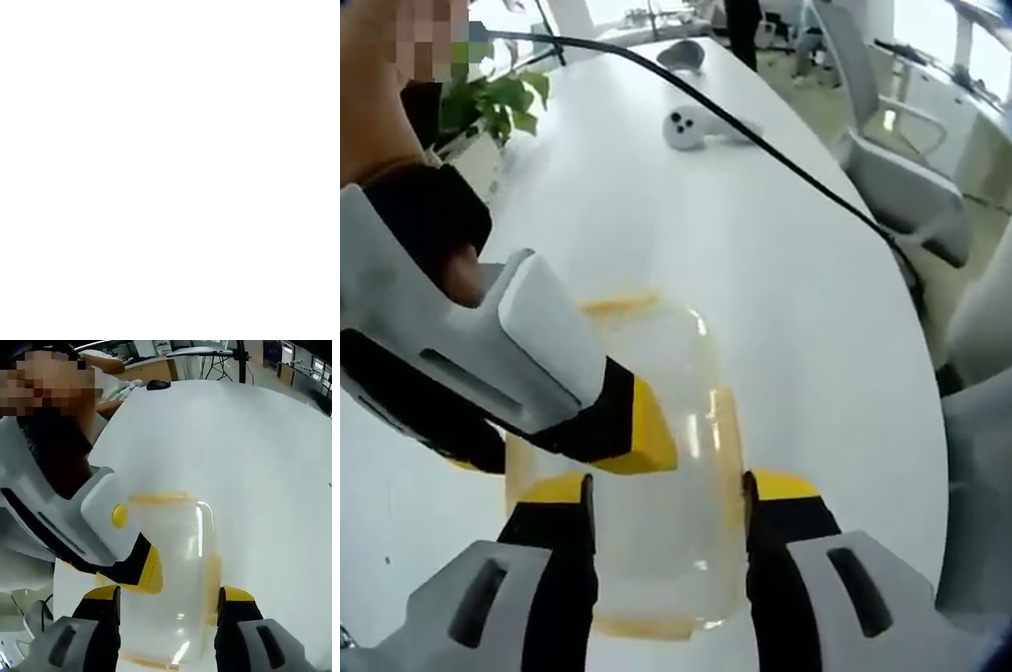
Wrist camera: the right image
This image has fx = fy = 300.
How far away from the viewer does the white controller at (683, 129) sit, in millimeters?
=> 320mm
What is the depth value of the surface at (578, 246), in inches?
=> 11.2in
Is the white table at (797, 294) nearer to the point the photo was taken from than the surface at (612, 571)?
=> no
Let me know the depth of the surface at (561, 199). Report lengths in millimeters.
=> 329mm
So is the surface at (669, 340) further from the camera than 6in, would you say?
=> yes
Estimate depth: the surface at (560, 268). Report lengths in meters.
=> 0.276m
